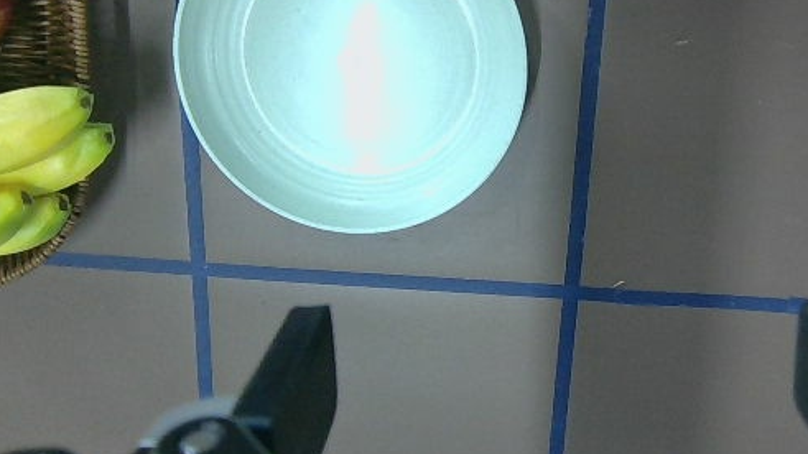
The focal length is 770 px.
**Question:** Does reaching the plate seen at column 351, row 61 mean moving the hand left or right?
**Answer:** Left.

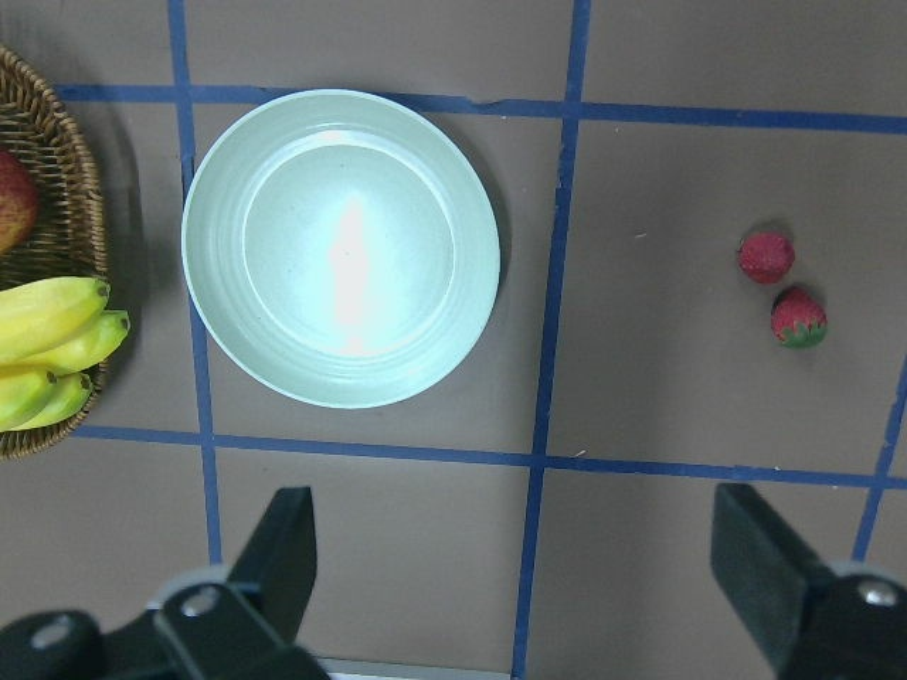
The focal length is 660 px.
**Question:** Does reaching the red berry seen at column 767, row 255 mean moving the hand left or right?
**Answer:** Right.

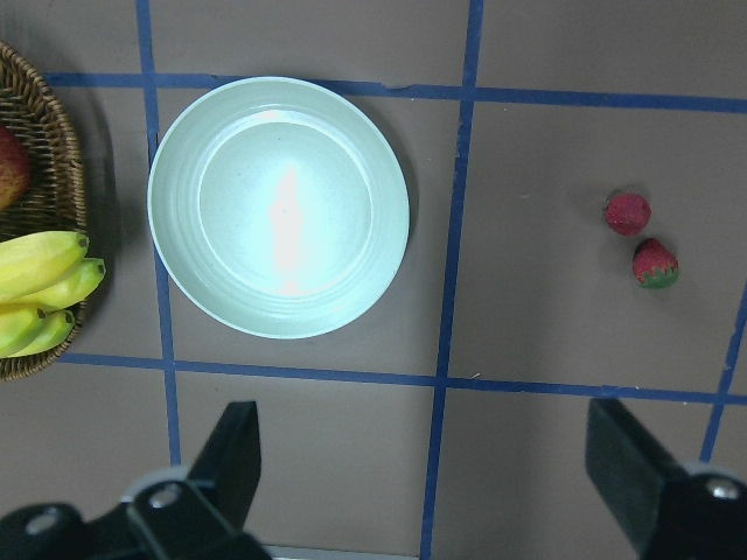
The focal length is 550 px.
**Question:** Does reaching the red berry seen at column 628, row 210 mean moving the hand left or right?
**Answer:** Right.

